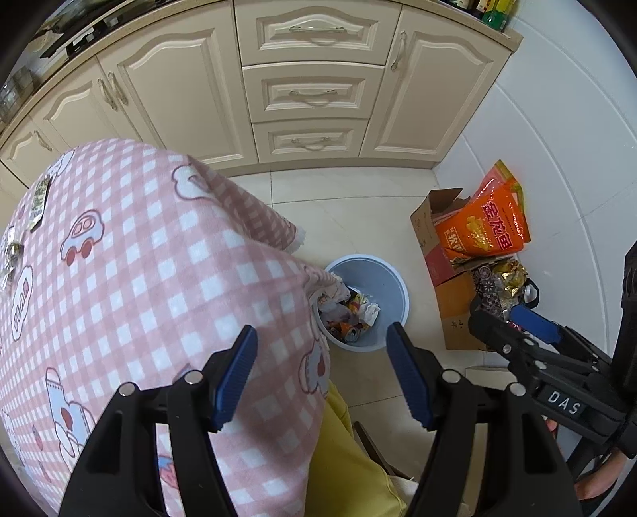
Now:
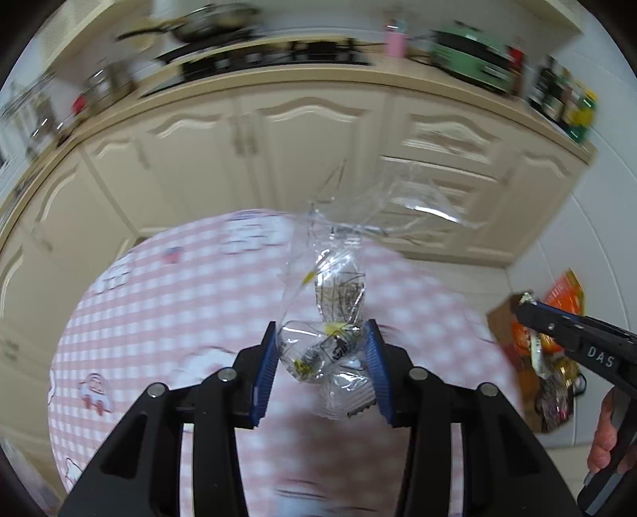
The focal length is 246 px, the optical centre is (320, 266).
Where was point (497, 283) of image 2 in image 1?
[424, 185]
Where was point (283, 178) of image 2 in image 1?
[158, 116]
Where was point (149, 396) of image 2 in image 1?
on the gripper
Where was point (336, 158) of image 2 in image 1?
[198, 82]
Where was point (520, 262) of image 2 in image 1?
[446, 161]
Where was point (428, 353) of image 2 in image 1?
[114, 224]
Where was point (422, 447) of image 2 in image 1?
on the gripper
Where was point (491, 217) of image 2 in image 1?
[393, 110]
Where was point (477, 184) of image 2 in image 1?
[363, 74]
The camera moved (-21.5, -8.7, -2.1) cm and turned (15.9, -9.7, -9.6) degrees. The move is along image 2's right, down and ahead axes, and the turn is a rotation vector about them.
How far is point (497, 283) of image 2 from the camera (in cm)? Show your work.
Match in image 1: (424, 185)
Lens distortion: too large to triangulate
Depth by eye ≈ 100.5 cm
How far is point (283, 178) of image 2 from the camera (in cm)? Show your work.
Match in image 1: (158, 116)
Lens distortion: too large to triangulate
Depth by eye ≈ 75.4 cm
